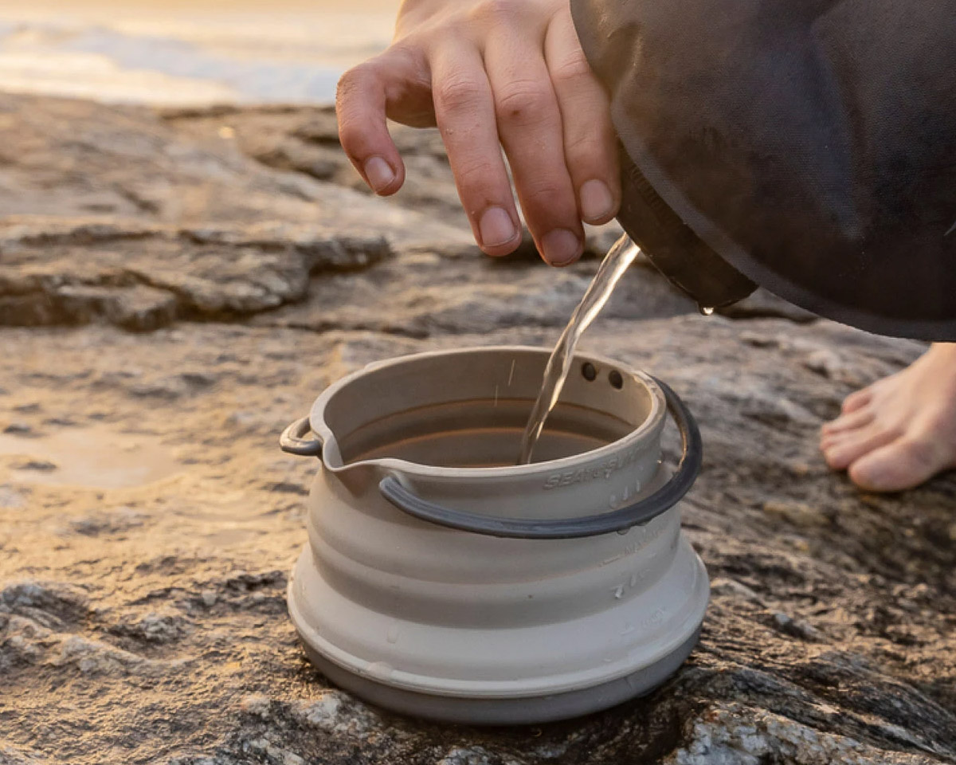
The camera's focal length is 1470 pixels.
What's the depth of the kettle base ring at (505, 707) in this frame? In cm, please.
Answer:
53.8cm.
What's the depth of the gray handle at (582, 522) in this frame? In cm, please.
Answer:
52.0cm.
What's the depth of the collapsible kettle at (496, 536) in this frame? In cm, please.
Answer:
52.0cm.
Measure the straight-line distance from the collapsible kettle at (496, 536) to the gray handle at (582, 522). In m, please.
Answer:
0.031m.
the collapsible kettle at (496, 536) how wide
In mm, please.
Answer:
147mm.
